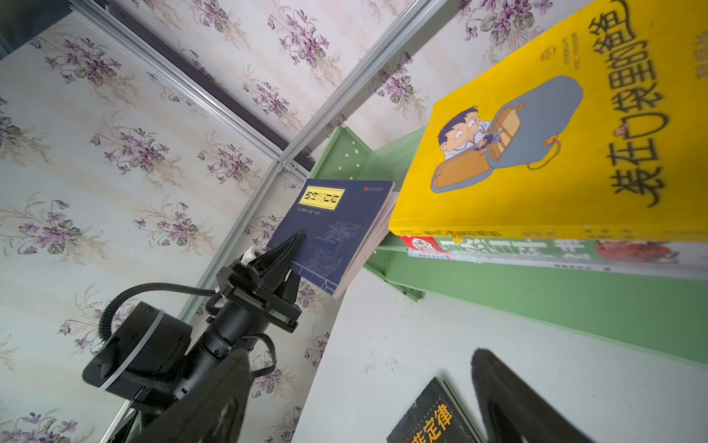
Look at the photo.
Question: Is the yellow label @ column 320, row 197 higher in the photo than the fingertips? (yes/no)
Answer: Yes.

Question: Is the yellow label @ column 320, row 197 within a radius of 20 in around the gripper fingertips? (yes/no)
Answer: Yes.

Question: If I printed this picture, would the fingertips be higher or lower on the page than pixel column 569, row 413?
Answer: Higher.

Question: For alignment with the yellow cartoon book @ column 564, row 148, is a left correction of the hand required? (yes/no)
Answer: No.

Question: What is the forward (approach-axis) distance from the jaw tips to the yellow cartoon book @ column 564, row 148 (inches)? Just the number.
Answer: 3

